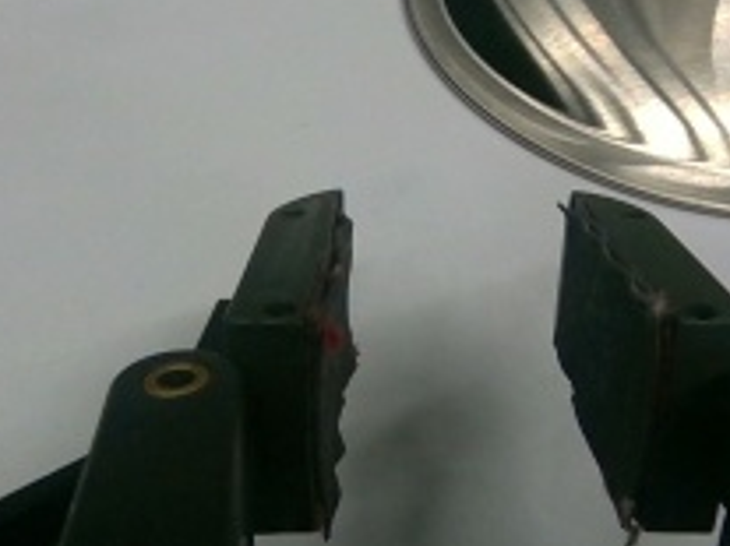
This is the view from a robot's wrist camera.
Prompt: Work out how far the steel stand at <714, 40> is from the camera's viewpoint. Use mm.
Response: 171 mm

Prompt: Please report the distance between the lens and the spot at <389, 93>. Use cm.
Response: 16.8 cm

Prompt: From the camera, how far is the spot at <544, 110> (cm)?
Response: 15.9 cm

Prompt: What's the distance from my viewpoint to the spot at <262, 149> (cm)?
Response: 15.8 cm

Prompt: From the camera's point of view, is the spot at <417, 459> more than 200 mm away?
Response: Nope

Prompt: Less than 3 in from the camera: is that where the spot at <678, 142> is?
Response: Nope

